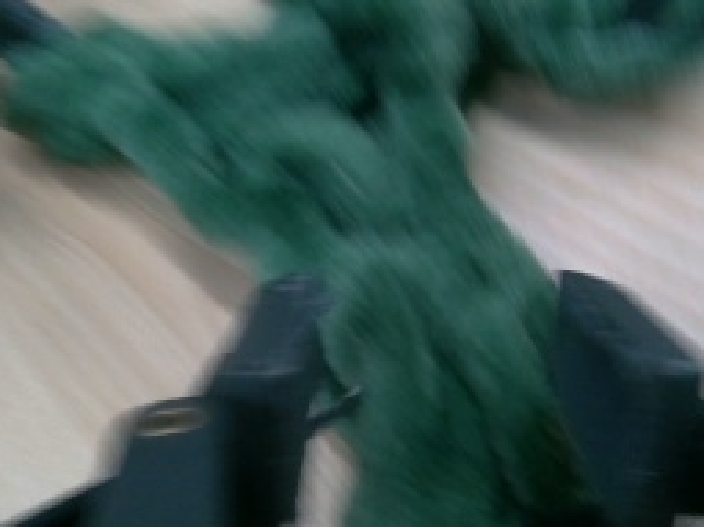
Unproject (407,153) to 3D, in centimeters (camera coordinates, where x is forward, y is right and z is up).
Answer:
(16.3, 1.5, 3.0)

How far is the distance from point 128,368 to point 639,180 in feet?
0.45

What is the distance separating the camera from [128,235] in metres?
0.18

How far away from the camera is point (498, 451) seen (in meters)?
0.10

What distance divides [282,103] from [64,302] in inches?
3.35

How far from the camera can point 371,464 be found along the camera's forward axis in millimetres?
109

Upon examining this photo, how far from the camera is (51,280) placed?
0.18m

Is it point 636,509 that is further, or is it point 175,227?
point 175,227

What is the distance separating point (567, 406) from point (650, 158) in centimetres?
8.6

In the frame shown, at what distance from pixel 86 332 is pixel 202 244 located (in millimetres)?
39

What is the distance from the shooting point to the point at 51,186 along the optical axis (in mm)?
204

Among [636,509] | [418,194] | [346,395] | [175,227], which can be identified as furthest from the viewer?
[175,227]

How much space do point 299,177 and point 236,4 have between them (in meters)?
0.10

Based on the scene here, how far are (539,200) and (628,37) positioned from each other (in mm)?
50

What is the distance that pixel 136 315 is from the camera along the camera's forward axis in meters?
0.17

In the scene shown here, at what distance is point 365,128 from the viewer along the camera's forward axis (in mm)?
173

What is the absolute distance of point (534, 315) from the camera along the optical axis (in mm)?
119

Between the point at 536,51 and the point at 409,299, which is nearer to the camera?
the point at 409,299

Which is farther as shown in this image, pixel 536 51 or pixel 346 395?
pixel 536 51

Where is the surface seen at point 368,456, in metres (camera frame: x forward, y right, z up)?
(0.110, 0.003, -0.036)

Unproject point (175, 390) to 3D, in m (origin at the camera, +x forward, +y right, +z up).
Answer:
(0.149, -0.043, -0.031)

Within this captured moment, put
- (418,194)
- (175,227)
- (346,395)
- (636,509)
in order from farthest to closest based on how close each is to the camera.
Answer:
(175,227), (418,194), (346,395), (636,509)

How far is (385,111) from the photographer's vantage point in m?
0.17
